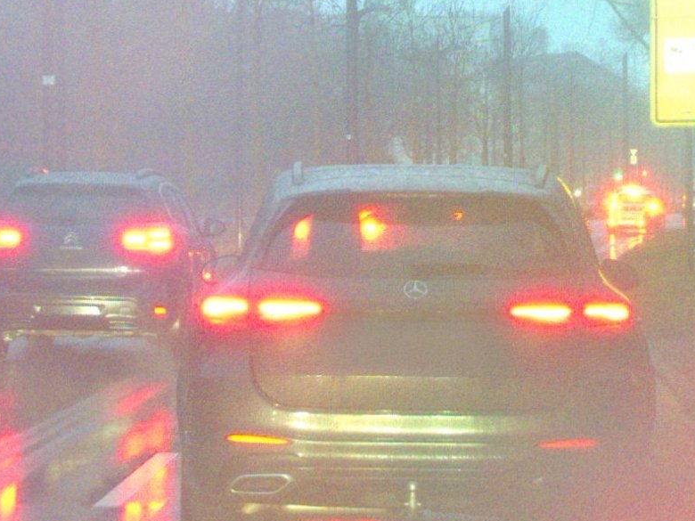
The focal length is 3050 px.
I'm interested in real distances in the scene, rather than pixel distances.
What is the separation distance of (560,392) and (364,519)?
0.84 metres

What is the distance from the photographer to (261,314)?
435 inches

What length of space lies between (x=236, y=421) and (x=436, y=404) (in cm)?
72

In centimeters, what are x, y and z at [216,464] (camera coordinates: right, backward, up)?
(-48, -1107, -73)

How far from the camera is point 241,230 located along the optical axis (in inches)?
437

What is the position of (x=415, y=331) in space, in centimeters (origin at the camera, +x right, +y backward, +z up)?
(25, -1104, -26)

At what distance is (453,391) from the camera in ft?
36.1

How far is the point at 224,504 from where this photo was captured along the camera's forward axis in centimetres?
1099

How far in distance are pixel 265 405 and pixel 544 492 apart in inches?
41.4

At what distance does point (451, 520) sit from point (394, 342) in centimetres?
67

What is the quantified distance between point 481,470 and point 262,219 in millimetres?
1204

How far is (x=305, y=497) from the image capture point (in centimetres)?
1102

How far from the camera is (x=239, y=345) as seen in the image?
436 inches

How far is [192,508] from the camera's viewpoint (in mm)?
11039

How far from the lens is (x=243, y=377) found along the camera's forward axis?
11056mm

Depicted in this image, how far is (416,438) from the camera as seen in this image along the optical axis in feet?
36.1

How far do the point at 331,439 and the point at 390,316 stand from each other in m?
0.49

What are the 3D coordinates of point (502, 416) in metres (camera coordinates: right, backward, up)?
(0.56, -11.00, -0.56)
